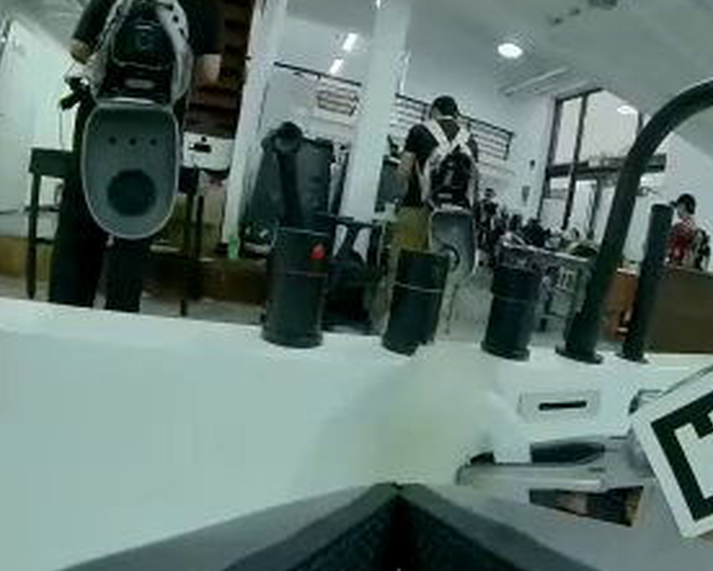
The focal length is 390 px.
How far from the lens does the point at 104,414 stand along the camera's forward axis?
0.252 m

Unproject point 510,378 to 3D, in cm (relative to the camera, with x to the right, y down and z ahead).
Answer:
(13.4, 8.2, 31.9)

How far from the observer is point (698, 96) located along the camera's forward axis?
24.8 centimetres

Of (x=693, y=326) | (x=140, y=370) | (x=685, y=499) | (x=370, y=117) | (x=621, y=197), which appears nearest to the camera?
(x=685, y=499)

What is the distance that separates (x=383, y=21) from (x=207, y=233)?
2.010 metres

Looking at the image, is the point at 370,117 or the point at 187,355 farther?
the point at 370,117

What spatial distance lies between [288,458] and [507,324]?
22.0 cm

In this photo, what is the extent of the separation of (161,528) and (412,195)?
223.8cm

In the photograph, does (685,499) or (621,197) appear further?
(621,197)

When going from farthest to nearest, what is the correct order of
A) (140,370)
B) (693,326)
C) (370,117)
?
(370,117), (693,326), (140,370)

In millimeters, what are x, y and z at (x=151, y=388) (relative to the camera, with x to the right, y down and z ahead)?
(-146, 72, 258)

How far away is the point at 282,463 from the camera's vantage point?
286 millimetres

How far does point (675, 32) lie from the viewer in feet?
7.535

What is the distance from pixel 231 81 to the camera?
365.4cm

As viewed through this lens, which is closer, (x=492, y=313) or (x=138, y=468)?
(x=138, y=468)

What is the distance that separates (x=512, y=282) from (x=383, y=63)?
2.830 meters

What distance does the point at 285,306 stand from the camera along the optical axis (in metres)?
0.282

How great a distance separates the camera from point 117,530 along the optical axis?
262mm

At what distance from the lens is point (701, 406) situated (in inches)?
5.10

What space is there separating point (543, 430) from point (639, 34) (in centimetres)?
386.9

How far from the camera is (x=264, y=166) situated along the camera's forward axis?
2969 millimetres

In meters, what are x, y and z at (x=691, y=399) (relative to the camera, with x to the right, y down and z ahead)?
(0.147, 0.051, 0.133)

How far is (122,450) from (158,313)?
2104 mm
